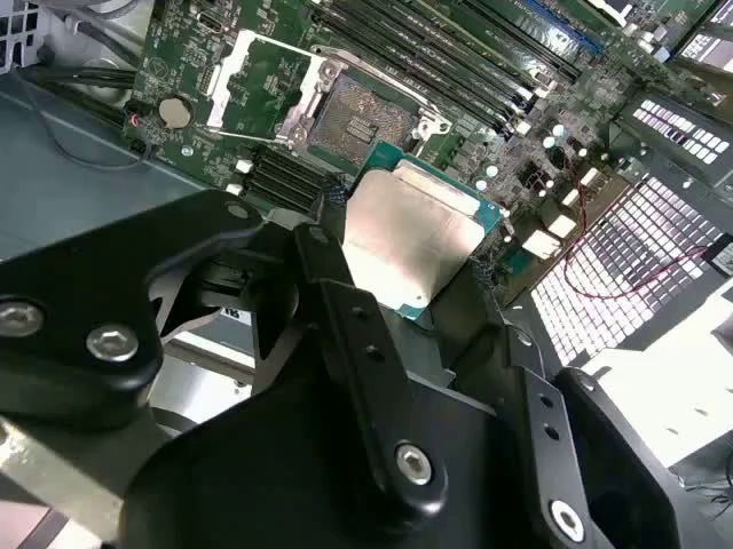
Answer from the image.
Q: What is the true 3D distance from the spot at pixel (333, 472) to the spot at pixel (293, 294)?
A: They're about 4.9 cm apart.
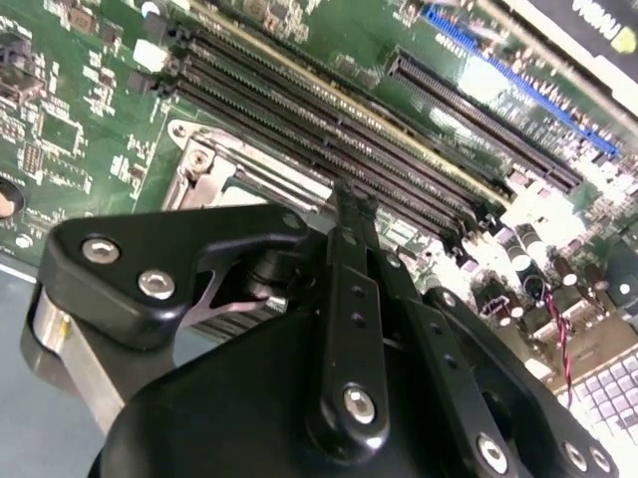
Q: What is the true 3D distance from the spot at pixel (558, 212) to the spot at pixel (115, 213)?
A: They're about 20.5 cm apart.
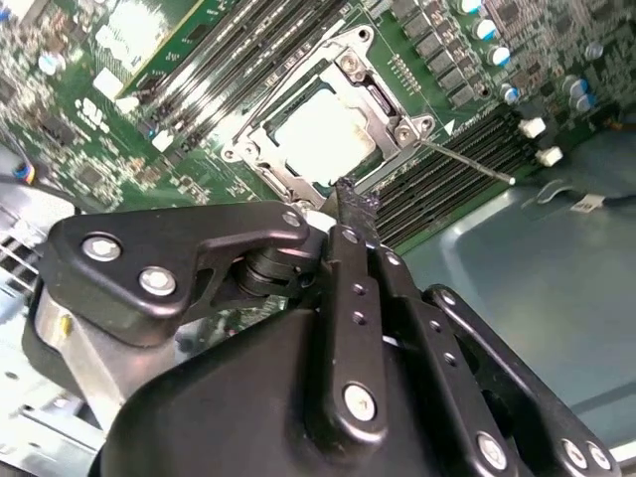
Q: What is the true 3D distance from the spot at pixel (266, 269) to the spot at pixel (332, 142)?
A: They're about 11.9 cm apart.
